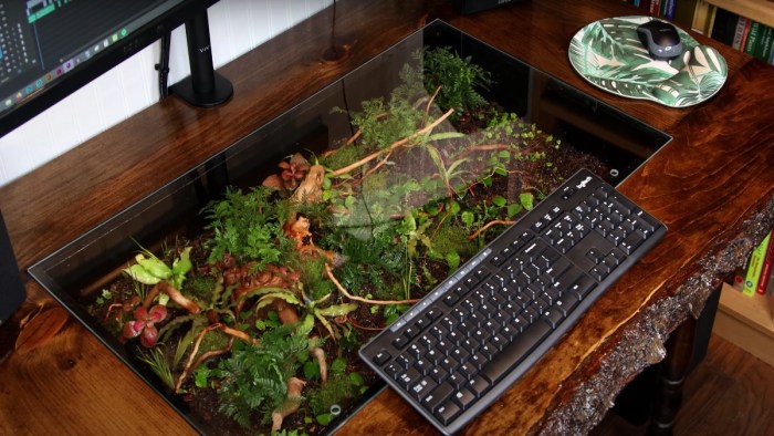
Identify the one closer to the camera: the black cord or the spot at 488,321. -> Closer: the spot at 488,321
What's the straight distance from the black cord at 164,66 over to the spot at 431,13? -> My estimate is 1.6 feet.
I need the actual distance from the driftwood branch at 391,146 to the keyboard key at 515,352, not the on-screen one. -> Best guess: 1.4 feet.
